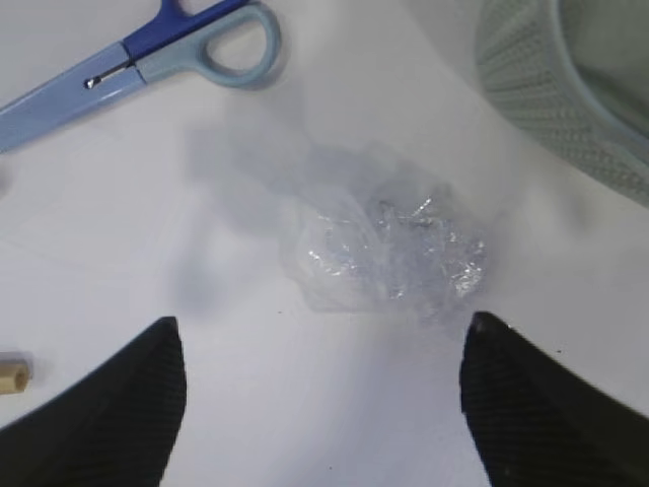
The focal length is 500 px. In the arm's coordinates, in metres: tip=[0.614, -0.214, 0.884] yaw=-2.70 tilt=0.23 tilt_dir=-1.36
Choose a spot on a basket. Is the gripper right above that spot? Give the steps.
Basket: at (568, 91)
Spot straight below the gripper: (306, 242)
Offset right in the picture ≈ 0.059 m
Offset up in the picture ≈ 0.056 m
Picture right, in the arm's axes = (cos(yaw), sin(yaw)) = (cos(-2.70), sin(-2.70)) = (-0.904, -0.427)
Picture up, in the arm's axes = (-sin(yaw), cos(yaw)) = (0.427, -0.904)
Move = offset right × picture right + offset up × picture up = 0.059 × (-0.904, -0.427) + 0.056 × (0.427, -0.904) = (-0.029, -0.076) m
New position = tip + move = (0.614, -0.214) + (-0.029, -0.076) = (0.585, -0.290) m
Distance to move = √((-0.029)² + (-0.076)²) = 0.081 m
Lined up (within 0.02 m)? 0.081 ≥ 0.02, so no
